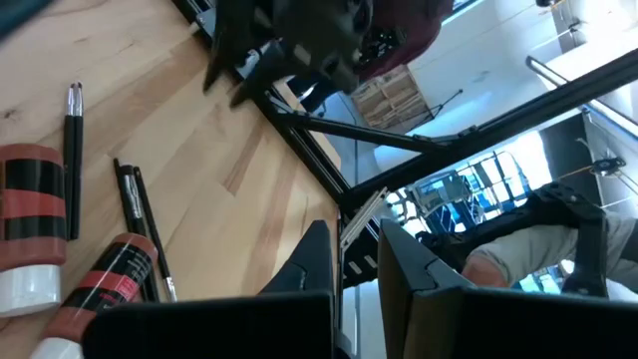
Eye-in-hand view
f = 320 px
I need to know which is nearer the camera, the spot at <410, 32> or the spot at <477, 179>.
The spot at <410, 32>, by the look of it.
Estimate the camera's range to the spot at <509, 51>. Roughly is fine.
Estimated at 13 ft.
What's the distance to the spot at <478, 100> from the camera position? Roughly is fine.
14 ft or so.
Estimate the camera's range to the spot at <490, 72>. Roughly is fine.
Approximately 13 ft.
